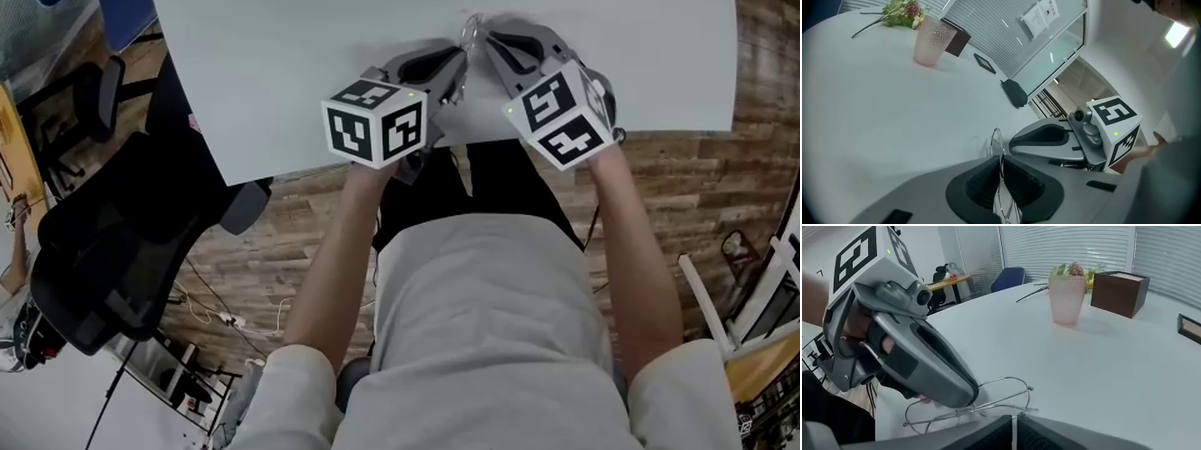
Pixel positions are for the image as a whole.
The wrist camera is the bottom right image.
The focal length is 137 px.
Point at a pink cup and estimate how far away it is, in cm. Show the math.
Position in the image: (1067, 299)
Endpoints: (1051, 299), (1082, 299)
Apparent span = 1082 - 1051 = 31 px
Actual span ≈ 6.1 cm
Depth = focal length * actual span / apparent span = 137 * 6.1 / 31 = 27.0 cm
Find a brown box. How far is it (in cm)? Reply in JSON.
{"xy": [1119, 294], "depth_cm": 28.6}
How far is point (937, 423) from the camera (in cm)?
14.1
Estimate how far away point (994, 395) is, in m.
0.170
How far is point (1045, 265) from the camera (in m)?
0.920
